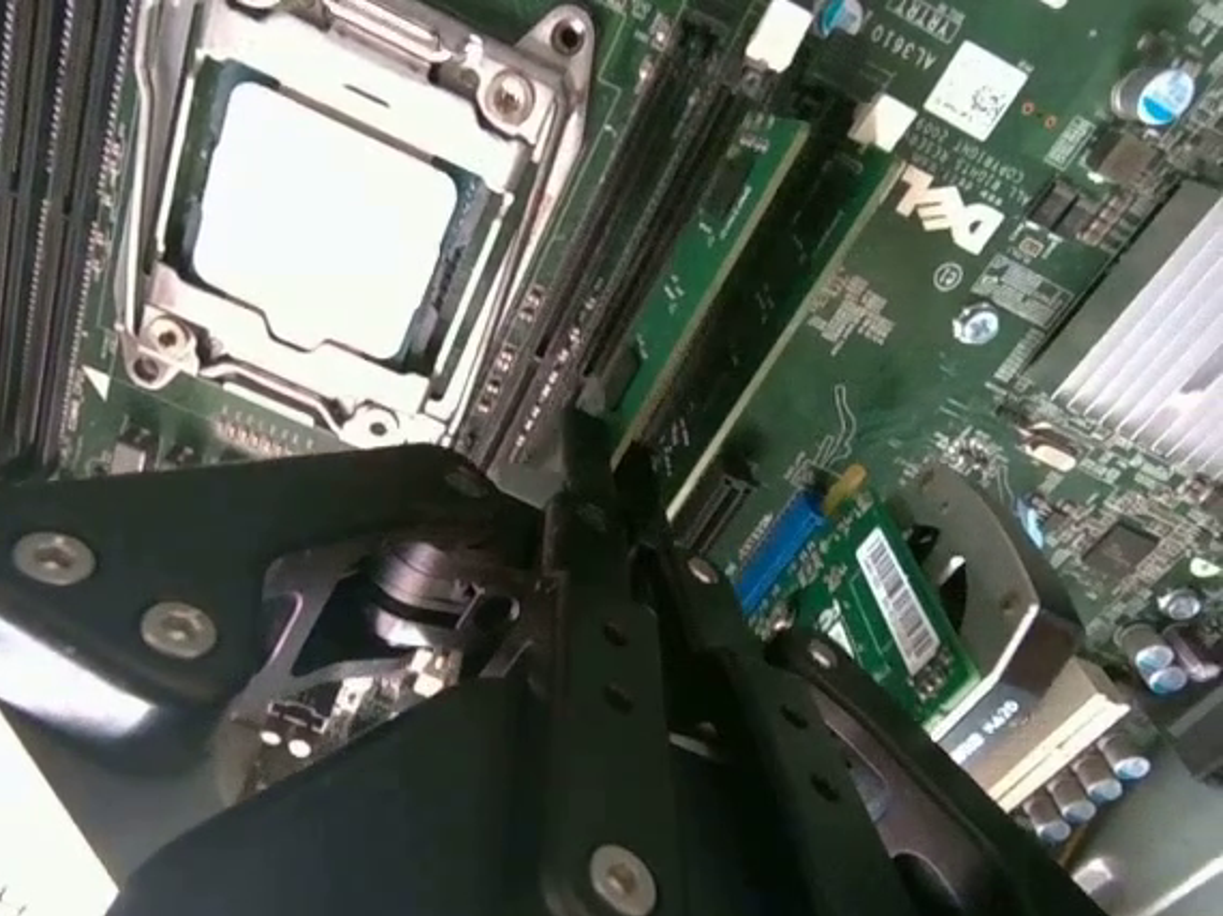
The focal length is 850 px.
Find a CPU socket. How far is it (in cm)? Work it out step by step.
Pixel: (372, 159)
Edge pixels: (134, 197), (543, 233)
Size in pixels = sqrt((543 - 134)**2 + (233 - 197)**2) = 411 px
Actual size ~ 7.9 cm
Distance from the camera = focal length * actual size / size in pixels = 850 * 7.9 / 411 = 16.3 cm
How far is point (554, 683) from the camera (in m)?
0.084
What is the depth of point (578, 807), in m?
0.070
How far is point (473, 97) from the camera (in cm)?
14.6
